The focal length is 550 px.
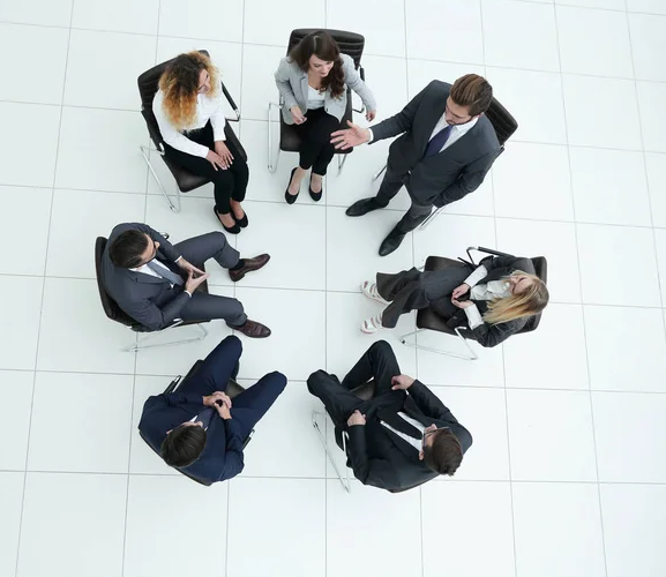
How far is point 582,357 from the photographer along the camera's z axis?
12.8 feet

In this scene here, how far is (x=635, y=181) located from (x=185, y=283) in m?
3.43

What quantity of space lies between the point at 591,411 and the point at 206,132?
3.12 m

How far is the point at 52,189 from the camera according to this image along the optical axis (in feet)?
12.0

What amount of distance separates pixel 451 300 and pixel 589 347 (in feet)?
4.35

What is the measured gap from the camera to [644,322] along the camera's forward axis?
4.02 m

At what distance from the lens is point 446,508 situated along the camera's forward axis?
356cm

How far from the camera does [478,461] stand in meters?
3.65

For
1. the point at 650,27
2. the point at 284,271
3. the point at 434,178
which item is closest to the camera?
the point at 434,178

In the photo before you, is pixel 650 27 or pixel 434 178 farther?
pixel 650 27

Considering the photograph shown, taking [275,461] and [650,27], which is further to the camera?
[650,27]

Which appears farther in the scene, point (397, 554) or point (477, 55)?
point (477, 55)

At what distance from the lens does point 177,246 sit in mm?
3164

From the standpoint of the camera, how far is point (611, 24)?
449cm

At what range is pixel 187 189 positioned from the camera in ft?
11.0

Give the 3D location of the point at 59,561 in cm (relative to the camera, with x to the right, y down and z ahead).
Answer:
(-159, 159, 324)

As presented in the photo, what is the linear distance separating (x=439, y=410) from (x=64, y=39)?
11.7ft

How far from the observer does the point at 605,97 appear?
14.3 ft

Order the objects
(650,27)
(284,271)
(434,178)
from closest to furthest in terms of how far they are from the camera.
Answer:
(434,178) → (284,271) → (650,27)

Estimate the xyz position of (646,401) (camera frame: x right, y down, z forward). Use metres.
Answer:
(2.19, 0.79, 3.89)

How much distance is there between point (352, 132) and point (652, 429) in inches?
114

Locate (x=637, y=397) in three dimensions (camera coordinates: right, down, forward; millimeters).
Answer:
(2126, 761, 3883)

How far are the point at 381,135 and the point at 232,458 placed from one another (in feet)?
6.42
